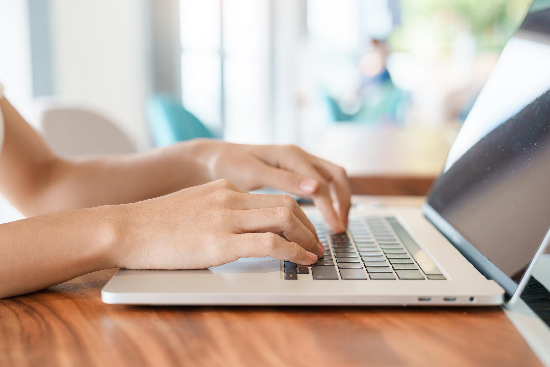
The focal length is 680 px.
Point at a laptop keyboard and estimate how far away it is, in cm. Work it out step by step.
Position in the image: (368, 254)
Endpoints: (284, 262), (425, 254)
Size in pixels = sqrt((425 - 284)^2 + (262 - 254)^2) = 141 px
Physical size: about 9.0 cm
Distance = focal length * physical size / size in pixels = 680 * 9.0 / 141 = 43.4 cm
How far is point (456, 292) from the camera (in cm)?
37.4
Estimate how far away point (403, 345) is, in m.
0.343
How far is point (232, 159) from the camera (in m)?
0.546
